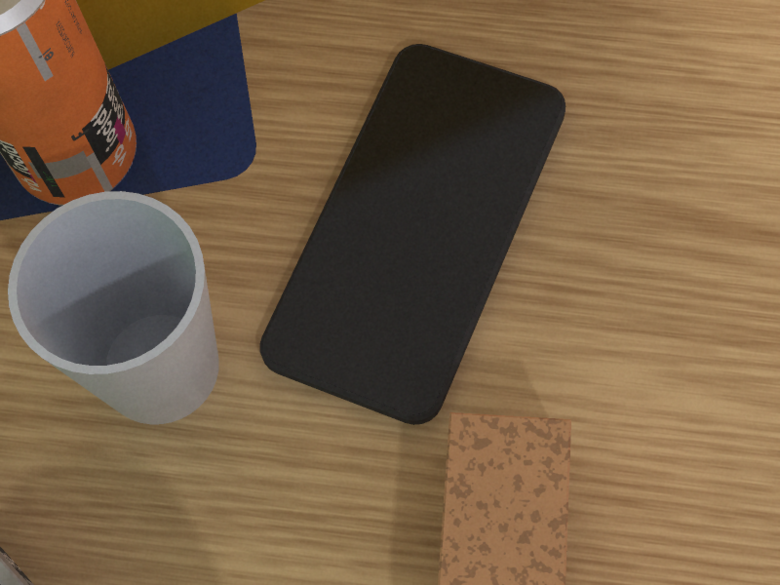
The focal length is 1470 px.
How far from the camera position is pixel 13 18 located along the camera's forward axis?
491mm

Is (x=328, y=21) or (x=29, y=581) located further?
(x=328, y=21)

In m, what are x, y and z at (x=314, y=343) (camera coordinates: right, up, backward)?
(-0.029, -0.020, -0.573)

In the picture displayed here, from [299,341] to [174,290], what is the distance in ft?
0.17

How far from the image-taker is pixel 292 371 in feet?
1.87

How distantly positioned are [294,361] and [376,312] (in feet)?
0.12

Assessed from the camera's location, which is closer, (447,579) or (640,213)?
(447,579)

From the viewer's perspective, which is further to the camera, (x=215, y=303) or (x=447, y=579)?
(x=215, y=303)

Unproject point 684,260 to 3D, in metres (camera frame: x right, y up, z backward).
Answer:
(0.118, 0.013, -0.585)

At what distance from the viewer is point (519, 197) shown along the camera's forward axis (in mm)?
591

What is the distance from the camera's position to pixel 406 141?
23.79 inches

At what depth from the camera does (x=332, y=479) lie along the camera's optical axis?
0.56m

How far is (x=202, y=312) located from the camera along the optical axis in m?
0.51

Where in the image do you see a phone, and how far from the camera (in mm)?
[413,234], 588 mm

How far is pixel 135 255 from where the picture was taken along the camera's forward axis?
0.55 m

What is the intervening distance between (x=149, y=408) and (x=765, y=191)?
26.0cm

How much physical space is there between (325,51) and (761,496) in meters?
0.26

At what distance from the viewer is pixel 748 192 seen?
595 mm
